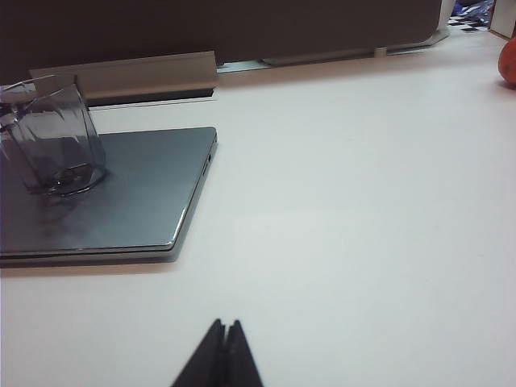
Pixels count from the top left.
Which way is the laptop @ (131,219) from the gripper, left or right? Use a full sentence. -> For alignment with the laptop @ (131,219), the direction of travel is left.
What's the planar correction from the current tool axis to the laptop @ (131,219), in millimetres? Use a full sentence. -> The sideways and vertical offset from the gripper's axis to the laptop @ (131,219) is 114 millimetres left and 113 millimetres down.
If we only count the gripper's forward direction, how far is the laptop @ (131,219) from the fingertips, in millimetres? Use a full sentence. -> Projected onto the approach axis, the distance from the fingertips to the laptop @ (131,219) comes to 206 millimetres.
